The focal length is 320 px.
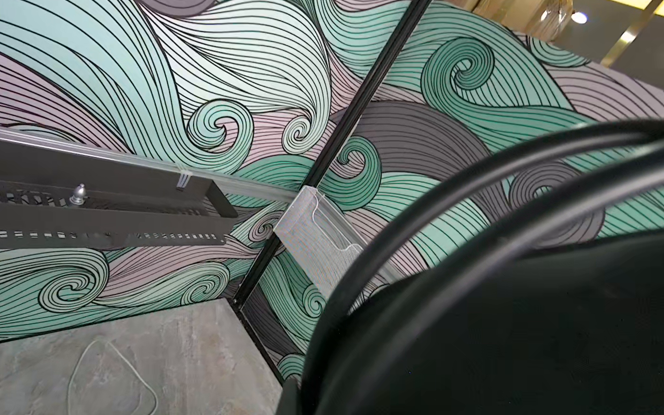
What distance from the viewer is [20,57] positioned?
37.2cm

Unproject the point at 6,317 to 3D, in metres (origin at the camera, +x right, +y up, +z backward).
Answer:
(-0.604, -0.190, -0.546)

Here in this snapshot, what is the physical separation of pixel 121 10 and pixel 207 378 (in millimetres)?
702

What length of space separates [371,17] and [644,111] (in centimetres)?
52.5

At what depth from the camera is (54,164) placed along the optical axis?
0.428m

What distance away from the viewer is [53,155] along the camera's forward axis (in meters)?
0.422

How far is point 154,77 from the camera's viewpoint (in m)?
0.493

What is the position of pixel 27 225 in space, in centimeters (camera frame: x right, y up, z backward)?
(-34.8, -1.9, -33.9)

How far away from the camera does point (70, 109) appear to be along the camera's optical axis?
43.8 cm

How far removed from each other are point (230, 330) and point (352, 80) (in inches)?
27.99

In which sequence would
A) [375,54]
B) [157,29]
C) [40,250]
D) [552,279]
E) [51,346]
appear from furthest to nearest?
[375,54] → [51,346] → [40,250] → [157,29] → [552,279]

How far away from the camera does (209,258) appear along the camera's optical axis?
849 millimetres

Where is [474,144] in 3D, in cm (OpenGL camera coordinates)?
(30.3, 12.6, -72.4)

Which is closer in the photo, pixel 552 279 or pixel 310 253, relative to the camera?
pixel 552 279

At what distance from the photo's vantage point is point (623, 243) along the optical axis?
0.076m

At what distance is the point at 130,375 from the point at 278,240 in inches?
18.93

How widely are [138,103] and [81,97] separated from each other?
0.077 meters

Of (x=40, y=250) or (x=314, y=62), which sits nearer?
(x=40, y=250)

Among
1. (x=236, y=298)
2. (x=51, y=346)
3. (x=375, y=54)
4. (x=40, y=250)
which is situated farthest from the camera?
(x=236, y=298)

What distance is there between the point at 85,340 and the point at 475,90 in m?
0.969

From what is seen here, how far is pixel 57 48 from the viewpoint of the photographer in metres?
0.392

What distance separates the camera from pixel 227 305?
957 mm

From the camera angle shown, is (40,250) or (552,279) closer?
(552,279)
